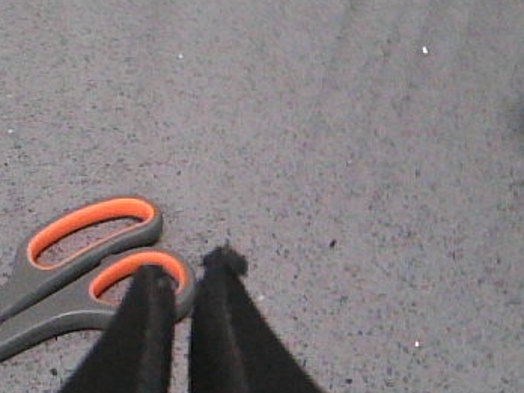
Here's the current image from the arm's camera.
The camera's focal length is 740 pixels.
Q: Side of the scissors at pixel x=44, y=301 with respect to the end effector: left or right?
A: The answer is left.
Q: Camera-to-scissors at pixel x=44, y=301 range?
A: Close to 0.315 m.
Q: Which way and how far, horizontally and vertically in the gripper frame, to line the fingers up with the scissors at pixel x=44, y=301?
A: Move the gripper 0.057 m to the left and 0.116 m down.
